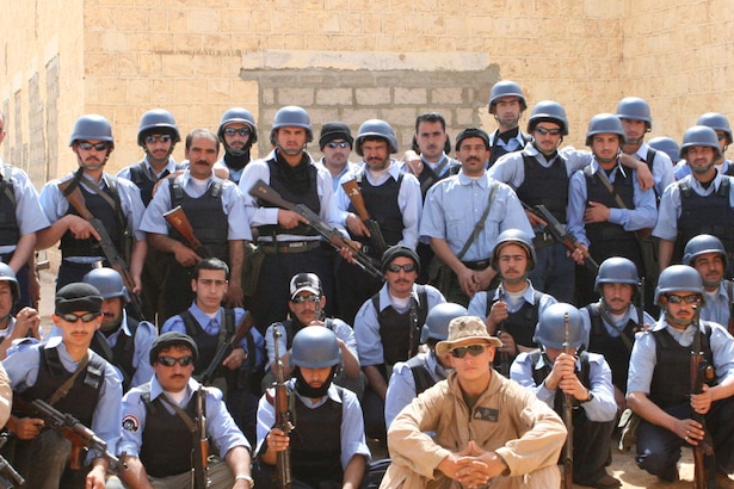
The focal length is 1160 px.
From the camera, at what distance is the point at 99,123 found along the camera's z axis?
22.9ft

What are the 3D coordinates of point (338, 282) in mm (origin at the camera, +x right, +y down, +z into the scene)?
(-175, 228, 7106)

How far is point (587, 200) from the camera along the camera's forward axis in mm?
7278

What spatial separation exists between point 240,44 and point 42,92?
4.42 metres

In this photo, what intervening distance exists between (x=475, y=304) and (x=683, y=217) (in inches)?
60.4

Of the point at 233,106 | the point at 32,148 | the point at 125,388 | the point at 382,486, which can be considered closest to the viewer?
the point at 382,486

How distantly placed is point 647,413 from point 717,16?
7.46 metres

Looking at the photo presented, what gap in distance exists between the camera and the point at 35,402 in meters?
5.13

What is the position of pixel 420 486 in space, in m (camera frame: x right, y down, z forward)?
(0.23, 1.02, 4.94)

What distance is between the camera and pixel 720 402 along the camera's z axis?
5771 mm

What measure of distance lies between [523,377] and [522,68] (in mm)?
7407

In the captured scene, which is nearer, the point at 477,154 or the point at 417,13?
the point at 477,154

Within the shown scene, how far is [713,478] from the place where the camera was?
5.53 metres

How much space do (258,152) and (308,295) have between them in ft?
20.7

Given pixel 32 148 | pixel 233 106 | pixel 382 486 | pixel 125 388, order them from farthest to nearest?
pixel 32 148, pixel 233 106, pixel 125 388, pixel 382 486

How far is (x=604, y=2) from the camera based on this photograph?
12985mm

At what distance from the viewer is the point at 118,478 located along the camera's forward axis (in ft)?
17.2

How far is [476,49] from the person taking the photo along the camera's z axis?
12.4 metres

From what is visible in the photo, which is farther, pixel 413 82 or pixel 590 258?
pixel 413 82

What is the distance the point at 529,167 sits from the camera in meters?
7.29

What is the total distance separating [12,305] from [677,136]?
856 centimetres

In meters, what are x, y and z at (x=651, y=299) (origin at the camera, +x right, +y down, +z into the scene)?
(1.83, 0.36, 7.48)

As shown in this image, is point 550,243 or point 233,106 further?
point 233,106
